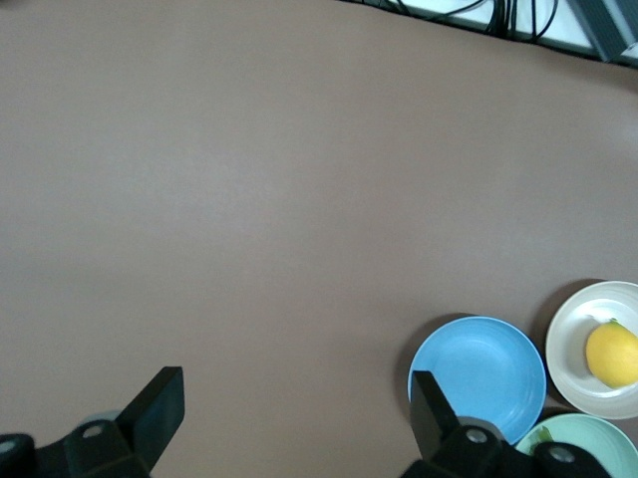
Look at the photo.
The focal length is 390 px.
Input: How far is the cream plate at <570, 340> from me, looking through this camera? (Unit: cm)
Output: 55.8 centimetres
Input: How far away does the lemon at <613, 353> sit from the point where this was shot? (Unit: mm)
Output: 517 millimetres
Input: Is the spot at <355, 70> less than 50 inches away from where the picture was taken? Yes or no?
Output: yes
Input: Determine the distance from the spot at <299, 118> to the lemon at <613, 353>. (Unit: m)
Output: 0.541 metres
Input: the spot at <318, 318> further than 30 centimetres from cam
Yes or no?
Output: yes
